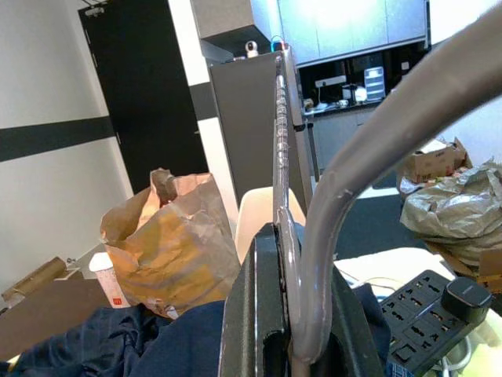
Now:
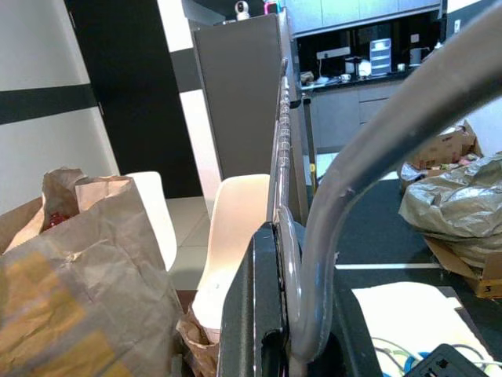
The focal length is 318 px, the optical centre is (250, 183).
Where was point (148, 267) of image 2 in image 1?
[225, 232]
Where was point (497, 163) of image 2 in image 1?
[484, 173]
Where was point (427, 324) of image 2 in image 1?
[420, 270]
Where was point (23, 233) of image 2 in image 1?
[148, 208]
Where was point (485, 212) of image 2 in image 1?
[476, 215]
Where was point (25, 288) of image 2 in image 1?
[168, 232]
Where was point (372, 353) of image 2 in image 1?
on the gripper
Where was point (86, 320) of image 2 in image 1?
[199, 256]
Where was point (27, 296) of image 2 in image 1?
[169, 237]
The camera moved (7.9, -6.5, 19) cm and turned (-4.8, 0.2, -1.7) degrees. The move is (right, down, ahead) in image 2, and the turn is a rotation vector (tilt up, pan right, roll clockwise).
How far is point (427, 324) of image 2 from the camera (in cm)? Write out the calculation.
Same point in image 1: (420, 270)
Lens distortion: small
With the camera's turn undone = (420, 270) rotated by (4.8, -0.2, 1.7) degrees = (413, 247)
Shift in y = 247 - 324 = -77 px
Pixels from centre = 247 - 183 = 64 px
Depth = (focal length * move down - pixels from centre * move ahead) / shift = (318 * (-6.5) - 64 * 19) / (-77) = (-2067 - 1216) / (-77) = -3283 / (-77) = 42.6 cm
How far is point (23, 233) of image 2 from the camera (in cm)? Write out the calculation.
Same point in image 1: (148, 208)
Lens distortion: small
With the camera's turn undone = (148, 208) rotated by (4.8, -0.2, 1.7) degrees = (147, 178)
Shift in x = 147 - 23 = 124 px
Pixels from centre = 147 - 250 = -103 px
Depth = (focal length * move right - pixels from centre * move ahead) / shift = (318 * 7.9 - (-103) * 19) / 124 = (2512.2 - (-1957)) / 124 = 4469.2 / 124 = 36.0 cm
